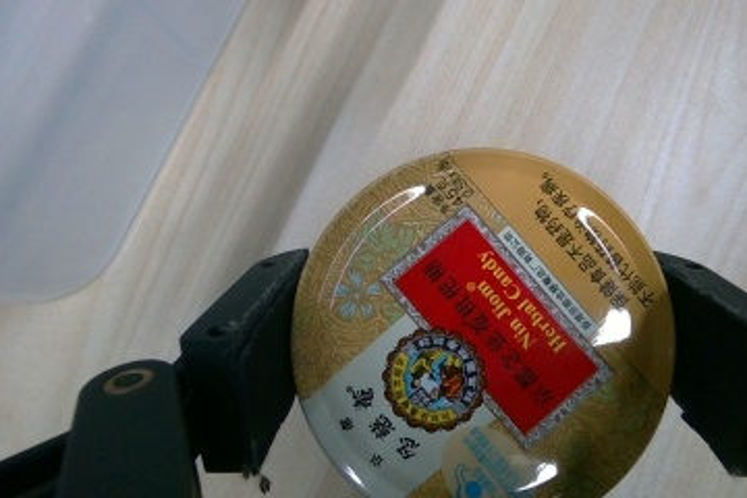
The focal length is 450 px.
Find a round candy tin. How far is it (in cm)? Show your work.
Position in the image: (484, 341)
Endpoints: (293, 322), (671, 322)
Size in the image = 671 − 293 = 378 px
Real size ≈ 6.5 cm
Depth = focal length × real size ÷ size in the image = 450 × 6.5 ÷ 378 = 7.7 cm
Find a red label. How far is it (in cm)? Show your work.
Position in the image: (461, 285)
Endpoints: (429, 250), (561, 402)
Size in the image = √((561 − 429)² + (402 − 250)²) = 201 px
Real size ≈ 3.4 cm
Depth = focal length × real size ÷ size in the image = 450 × 3.4 ÷ 201 = 7.6 cm
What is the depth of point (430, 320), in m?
0.076
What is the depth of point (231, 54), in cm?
15.1
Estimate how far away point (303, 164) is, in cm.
14.7
